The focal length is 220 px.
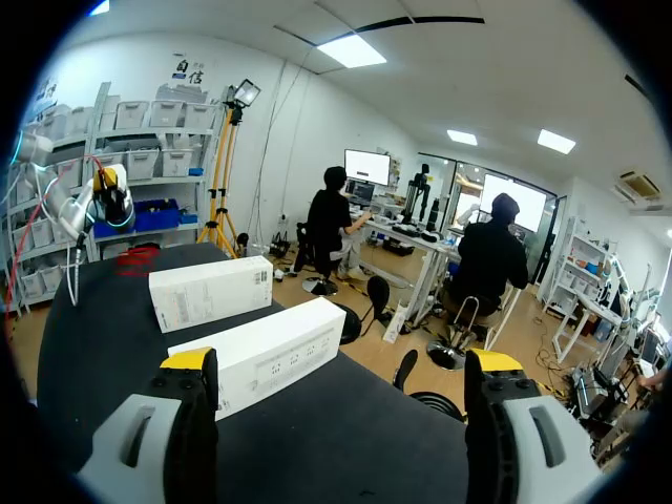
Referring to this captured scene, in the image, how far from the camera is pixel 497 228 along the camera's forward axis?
1098mm

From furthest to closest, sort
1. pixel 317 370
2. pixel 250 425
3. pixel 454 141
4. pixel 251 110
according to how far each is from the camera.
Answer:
pixel 454 141 → pixel 251 110 → pixel 317 370 → pixel 250 425

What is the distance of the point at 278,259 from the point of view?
2.605 meters

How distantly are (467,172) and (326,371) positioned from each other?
6048 mm

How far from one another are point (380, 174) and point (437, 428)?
7.918ft

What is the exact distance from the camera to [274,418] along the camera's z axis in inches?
9.77

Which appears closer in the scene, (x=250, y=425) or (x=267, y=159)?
(x=250, y=425)

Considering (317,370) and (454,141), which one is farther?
(454,141)

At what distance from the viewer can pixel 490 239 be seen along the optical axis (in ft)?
3.613

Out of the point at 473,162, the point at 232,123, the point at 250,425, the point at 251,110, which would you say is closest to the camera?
the point at 250,425

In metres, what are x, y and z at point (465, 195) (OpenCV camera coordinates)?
(3.226, -1.596, 4.970)

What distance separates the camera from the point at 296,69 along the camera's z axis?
213.8 centimetres

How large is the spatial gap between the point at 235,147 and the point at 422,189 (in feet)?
10.237

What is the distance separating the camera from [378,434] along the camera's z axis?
0.818ft

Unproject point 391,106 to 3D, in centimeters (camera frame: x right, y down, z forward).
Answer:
(89.8, -274.2, 328.7)

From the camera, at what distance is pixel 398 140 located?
458.2cm

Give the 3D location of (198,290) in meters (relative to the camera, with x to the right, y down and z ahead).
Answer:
(-0.277, 0.065, 0.363)

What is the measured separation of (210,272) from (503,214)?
1.455 m

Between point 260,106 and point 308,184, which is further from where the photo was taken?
point 308,184

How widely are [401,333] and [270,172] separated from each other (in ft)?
7.871

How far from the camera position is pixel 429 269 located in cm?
176.1

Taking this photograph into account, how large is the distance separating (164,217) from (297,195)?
6.608 ft

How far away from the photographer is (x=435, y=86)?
81.02 inches
